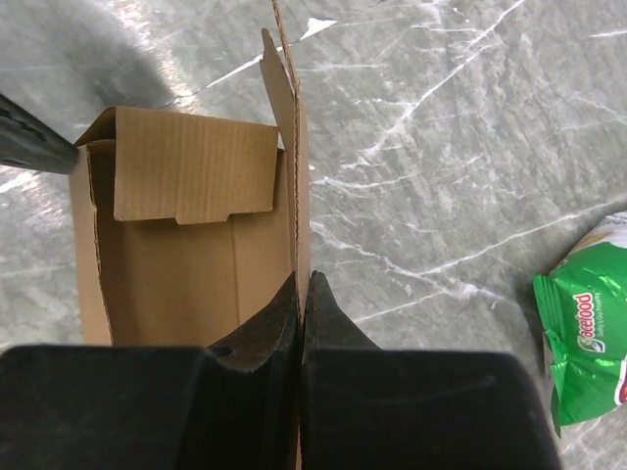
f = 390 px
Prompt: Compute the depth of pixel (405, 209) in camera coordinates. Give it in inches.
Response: about 11.6 inches

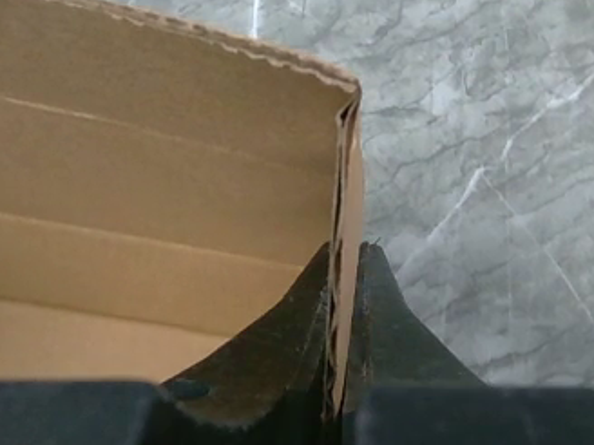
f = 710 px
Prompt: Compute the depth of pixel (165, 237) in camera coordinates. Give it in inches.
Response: about 7.4 inches

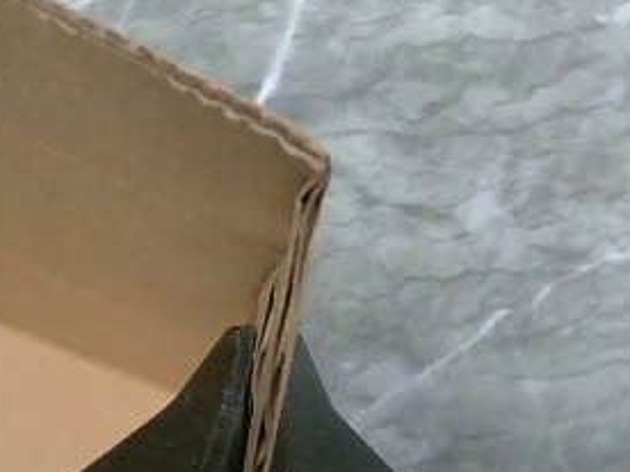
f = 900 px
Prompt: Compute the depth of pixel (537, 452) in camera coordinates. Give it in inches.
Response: about 9.5 inches

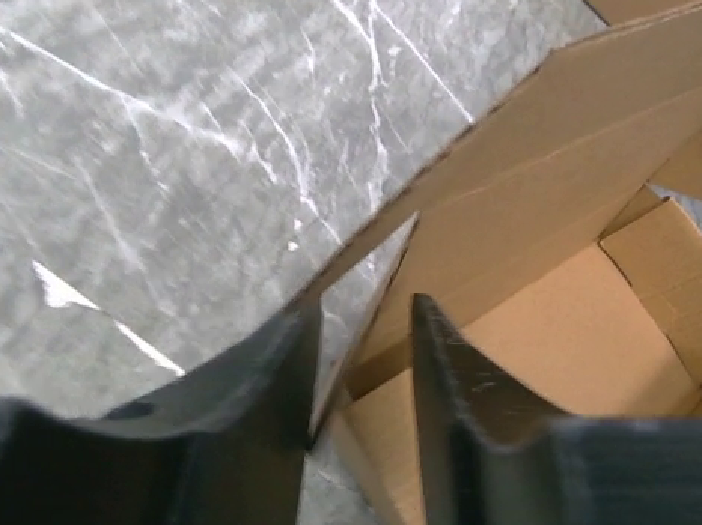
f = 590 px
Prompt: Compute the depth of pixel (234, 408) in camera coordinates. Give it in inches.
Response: about 3.1 inches

